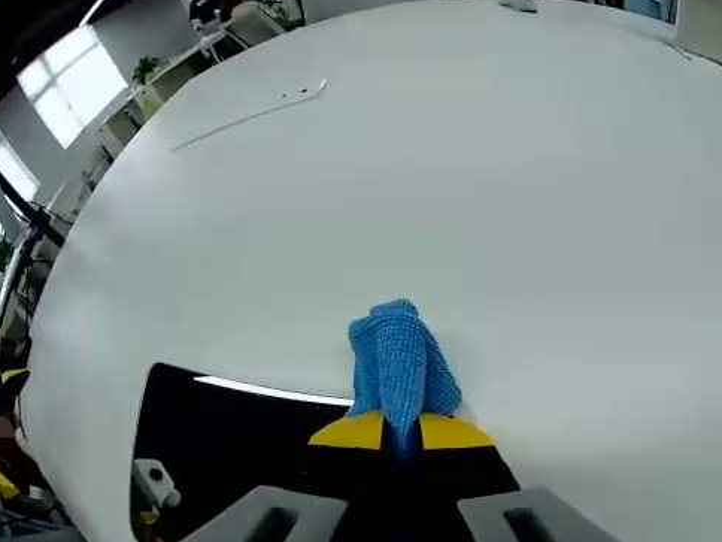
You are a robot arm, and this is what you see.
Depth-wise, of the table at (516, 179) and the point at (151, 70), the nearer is the table at (516, 179).
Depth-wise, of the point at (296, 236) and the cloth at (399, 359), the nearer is the cloth at (399, 359).
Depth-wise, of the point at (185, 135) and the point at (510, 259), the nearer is the point at (510, 259).
